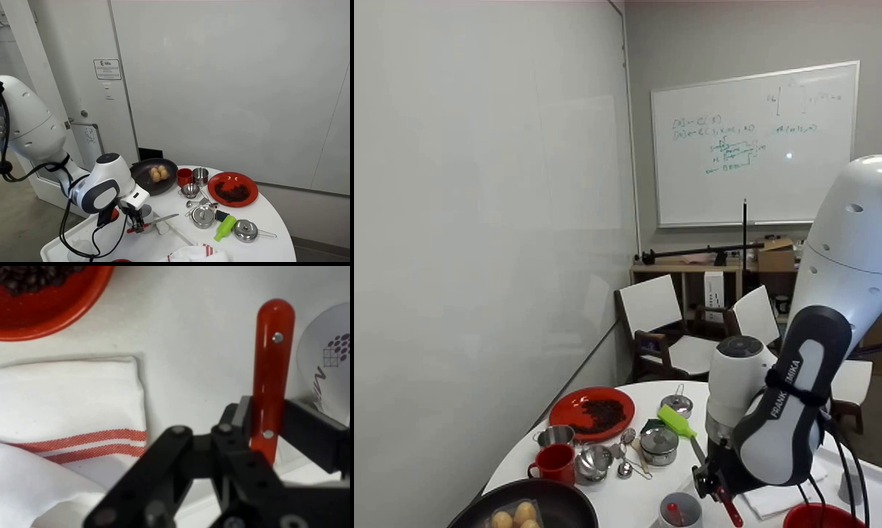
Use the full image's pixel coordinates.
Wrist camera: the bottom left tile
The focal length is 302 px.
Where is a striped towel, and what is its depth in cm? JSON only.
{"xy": [70, 385], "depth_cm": 26.1}
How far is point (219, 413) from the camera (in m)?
0.288
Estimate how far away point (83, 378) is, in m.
0.258
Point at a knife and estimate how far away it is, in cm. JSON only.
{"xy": [274, 355], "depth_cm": 14.7}
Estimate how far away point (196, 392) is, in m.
0.276
